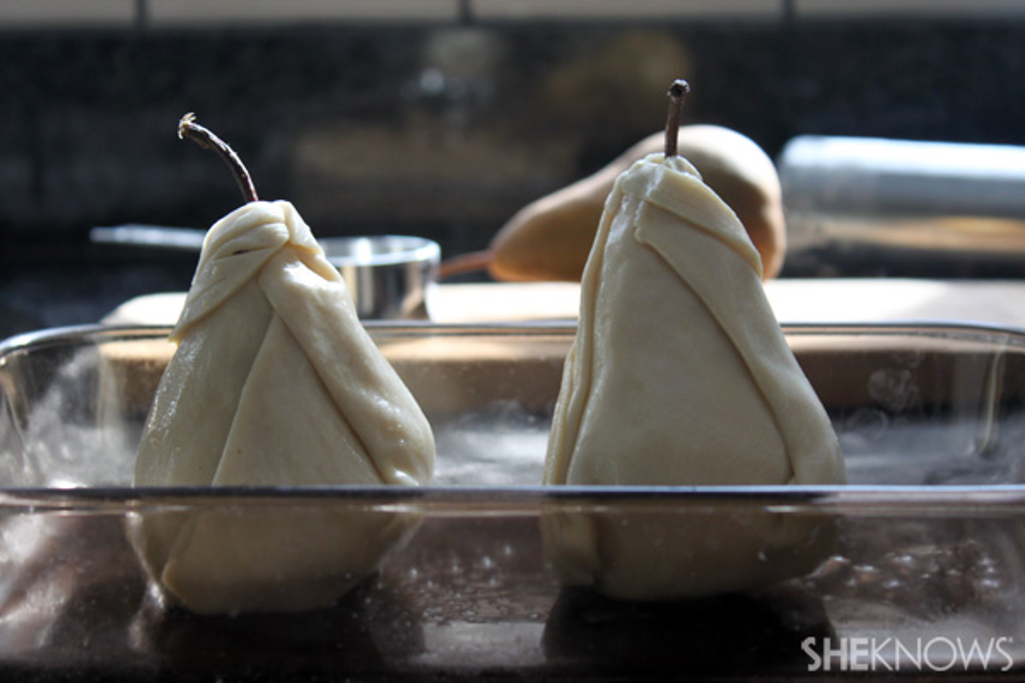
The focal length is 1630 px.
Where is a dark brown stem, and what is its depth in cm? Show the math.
Pixel: (221, 151)
Opposite edges: (181, 116), (258, 198)
Size in pixels = sqrt((258 - 181)^2 + (198 - 116)^2) = 112 px
Physical size ≈ 2.8 cm
Distance from the camera = focal length * physical size / size in pixels = 1630 * 2.8 / 112 = 40.8 cm
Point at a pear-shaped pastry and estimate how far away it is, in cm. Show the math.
Pixel: (682, 400)
Opposite edges: (672, 93), (697, 595)
Size in pixels = sqrt((697 - 672)^2 + (595 - 93)^2) = 503 px
Physical size ≈ 11.7 cm
Distance from the camera = focal length * physical size / size in pixels = 1630 * 11.7 / 503 = 37.9 cm
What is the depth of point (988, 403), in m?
0.462
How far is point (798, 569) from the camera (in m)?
0.343
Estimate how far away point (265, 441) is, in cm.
37.6
